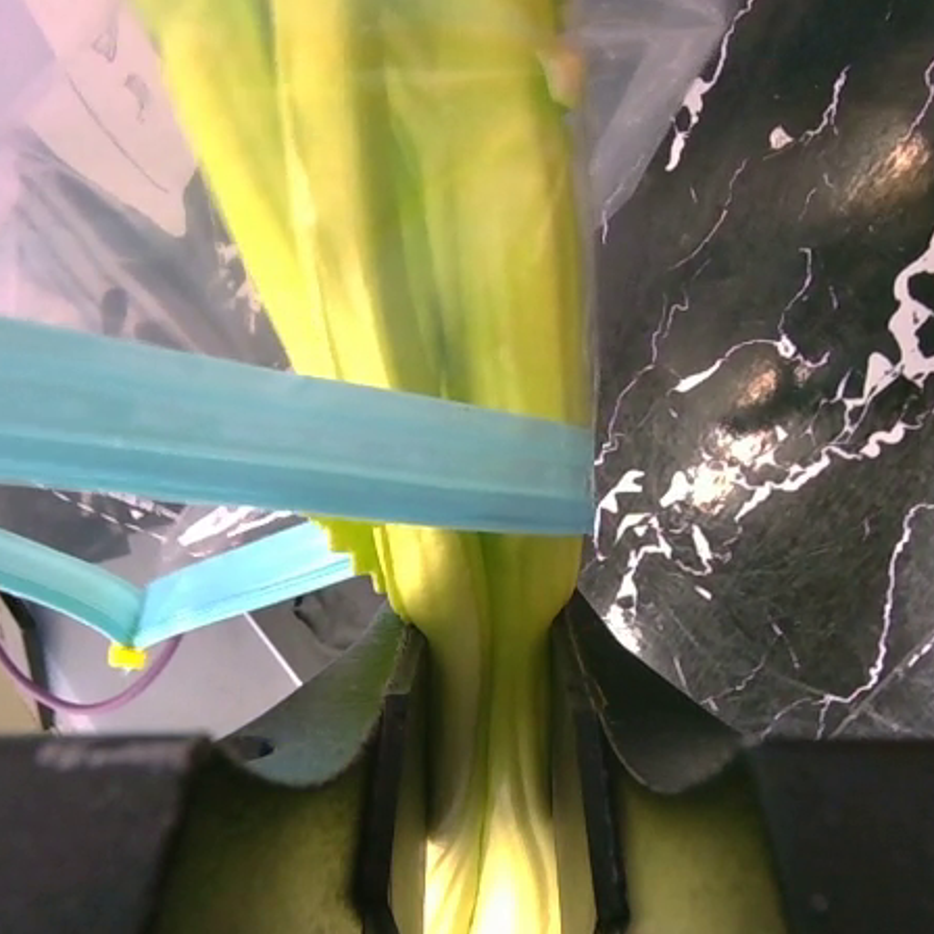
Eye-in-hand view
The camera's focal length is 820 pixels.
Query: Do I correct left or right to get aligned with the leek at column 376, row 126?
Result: Left.
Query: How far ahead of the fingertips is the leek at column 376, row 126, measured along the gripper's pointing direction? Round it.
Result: 0.02 metres.
